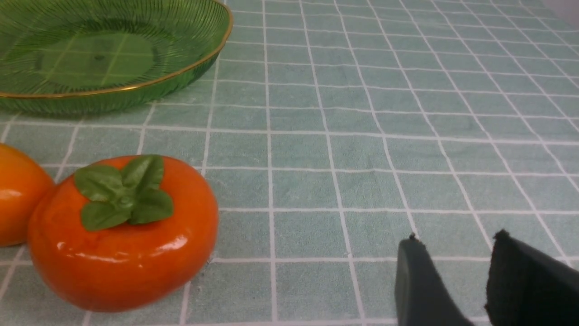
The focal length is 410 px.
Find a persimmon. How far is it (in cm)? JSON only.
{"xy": [123, 225], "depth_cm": 19.0}
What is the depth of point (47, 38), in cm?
40.1
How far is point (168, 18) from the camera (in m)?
0.442
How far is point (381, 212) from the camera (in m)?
0.283
